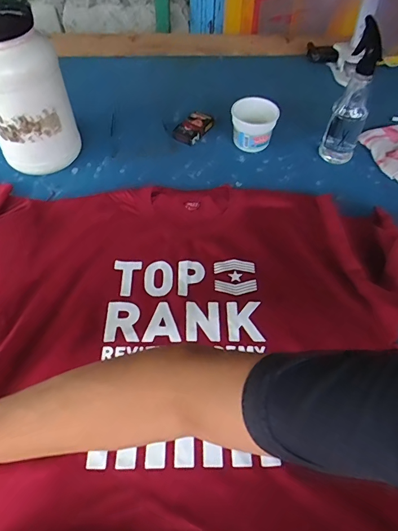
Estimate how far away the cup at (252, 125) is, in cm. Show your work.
Edges: (253, 96), (253, 153)
Physical size ≈ 11.7 cm
Size in pixels = 153 − 96 = 57 px
Focal length ≈ 400 px
Depth = focal length × physical size ÷ size in pixels = 400 × 11.7 ÷ 57 = 82.1 cm
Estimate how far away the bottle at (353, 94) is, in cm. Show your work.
Edges: (378, 26), (328, 162)
Physical size ≈ 27.6 cm
Size in pixels = √((378 − 328)² + (162 − 26)²) = 145 px
Depth = focal length × physical size ÷ size in pixels = 400 × 27.6 ÷ 145 = 76.1 cm
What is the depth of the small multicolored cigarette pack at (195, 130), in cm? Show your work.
Edges: (179, 142), (207, 114)
Physical size ≈ 8.6 cm
Size in pixels = √((207 − 179)² + (142 − 114)²) = 40 px
Depth = focal length × physical size ÷ size in pixels = 400 × 8.6 ÷ 40 = 86.0 cm
